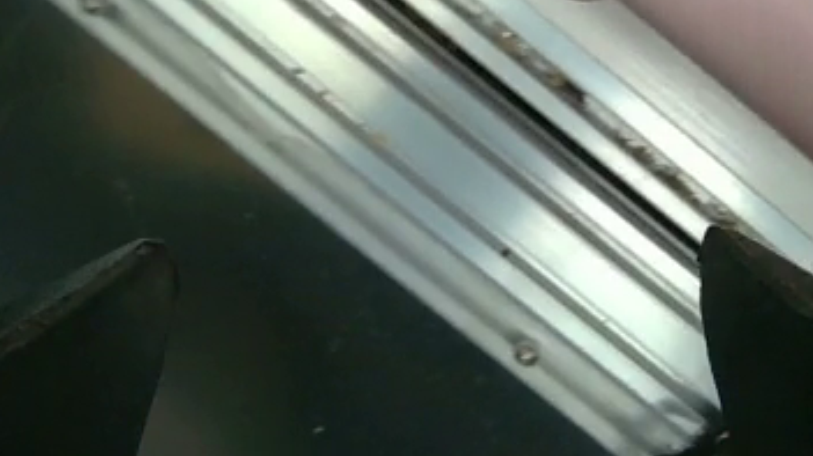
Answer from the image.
- the aluminium rail at 415,61 z-depth: 14.5 in
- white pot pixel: No white pot visible
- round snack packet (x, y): Not in view
